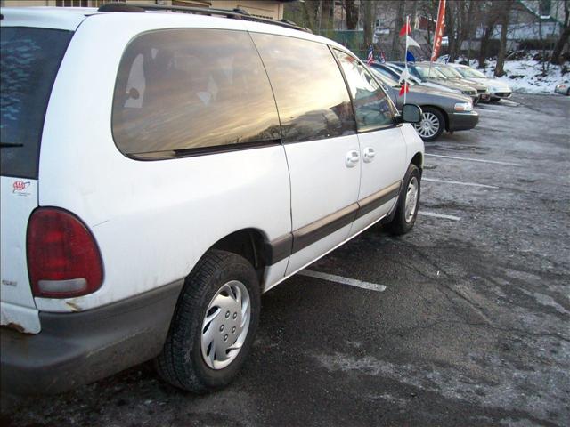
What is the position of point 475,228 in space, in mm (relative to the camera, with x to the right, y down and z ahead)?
(2096, 162, 5957)

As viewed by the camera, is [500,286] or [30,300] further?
[500,286]

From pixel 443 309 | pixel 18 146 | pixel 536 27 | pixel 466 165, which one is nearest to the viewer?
pixel 18 146

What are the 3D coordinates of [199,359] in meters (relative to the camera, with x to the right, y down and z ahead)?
(-0.41, 0.70, 2.60)

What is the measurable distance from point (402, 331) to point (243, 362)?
119cm

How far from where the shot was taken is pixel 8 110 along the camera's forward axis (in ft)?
6.82

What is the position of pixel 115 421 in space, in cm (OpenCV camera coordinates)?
(-81, 99, 257)

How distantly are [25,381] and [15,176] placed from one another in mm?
763

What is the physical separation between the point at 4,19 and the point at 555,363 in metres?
3.47

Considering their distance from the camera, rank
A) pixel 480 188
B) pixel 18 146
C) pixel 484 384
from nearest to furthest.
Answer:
pixel 18 146, pixel 484 384, pixel 480 188

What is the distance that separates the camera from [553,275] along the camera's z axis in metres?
4.73

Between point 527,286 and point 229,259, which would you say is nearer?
point 229,259

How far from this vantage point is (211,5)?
40.4 feet

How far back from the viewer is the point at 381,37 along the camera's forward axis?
1805 inches

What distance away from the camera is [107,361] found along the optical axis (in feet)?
7.16

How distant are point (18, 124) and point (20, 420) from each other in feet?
4.65

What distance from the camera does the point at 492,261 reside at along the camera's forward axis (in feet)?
16.3

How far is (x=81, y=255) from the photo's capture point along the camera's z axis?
2018 millimetres

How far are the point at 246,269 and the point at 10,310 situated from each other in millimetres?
1104

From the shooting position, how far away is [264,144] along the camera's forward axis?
2.92 metres

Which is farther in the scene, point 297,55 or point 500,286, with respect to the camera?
point 500,286

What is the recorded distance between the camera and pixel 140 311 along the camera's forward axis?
2.24 meters

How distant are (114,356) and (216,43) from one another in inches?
63.8
